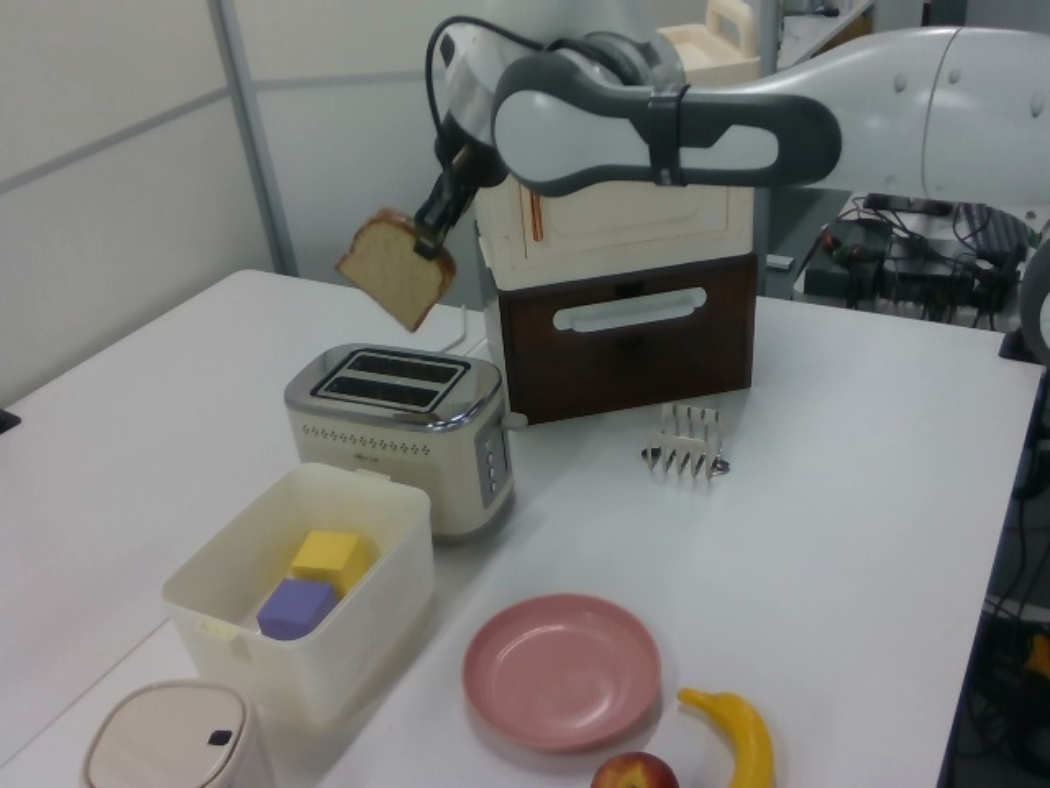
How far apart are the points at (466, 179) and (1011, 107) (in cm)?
46.4
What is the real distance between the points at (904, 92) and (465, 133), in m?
0.39
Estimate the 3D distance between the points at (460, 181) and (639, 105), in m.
0.27
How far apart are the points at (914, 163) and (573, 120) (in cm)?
22.9
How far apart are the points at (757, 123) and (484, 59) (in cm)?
27.1
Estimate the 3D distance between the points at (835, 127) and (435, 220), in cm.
39.7
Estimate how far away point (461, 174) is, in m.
0.91
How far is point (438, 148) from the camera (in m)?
0.91
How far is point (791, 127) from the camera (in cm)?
64.3
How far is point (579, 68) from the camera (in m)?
0.72
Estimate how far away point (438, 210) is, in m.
0.92
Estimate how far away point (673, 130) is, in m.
0.68
